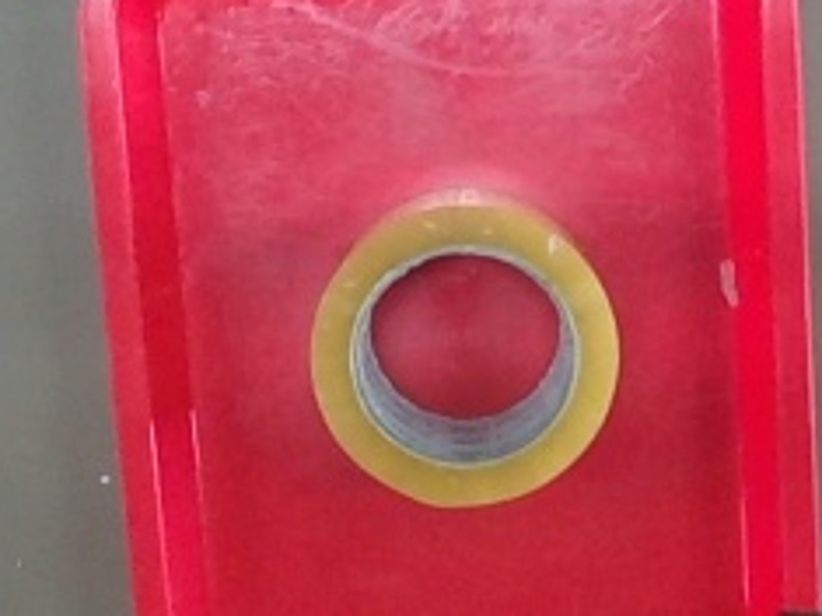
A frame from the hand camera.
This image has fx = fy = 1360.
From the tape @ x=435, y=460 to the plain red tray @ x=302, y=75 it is 15.7 centimeters.
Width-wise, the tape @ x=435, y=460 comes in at 11.2 centimeters.
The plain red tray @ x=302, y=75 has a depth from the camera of 53.2 centimeters.
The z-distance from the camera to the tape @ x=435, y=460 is 49.9 centimeters.
